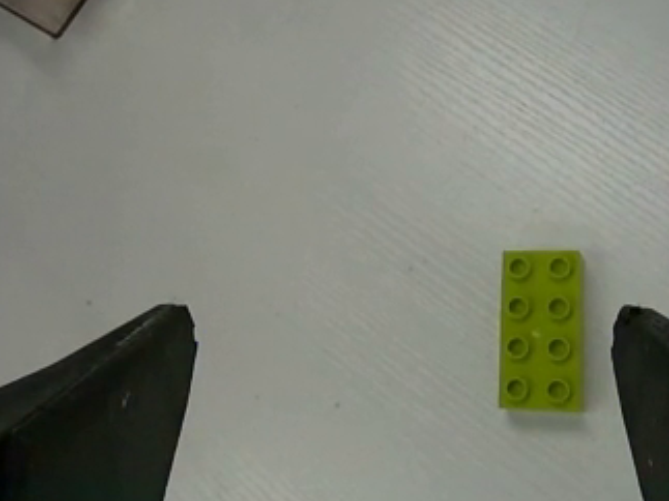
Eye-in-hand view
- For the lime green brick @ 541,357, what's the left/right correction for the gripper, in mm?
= 55 right
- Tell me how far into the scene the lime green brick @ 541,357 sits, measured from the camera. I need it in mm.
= 320
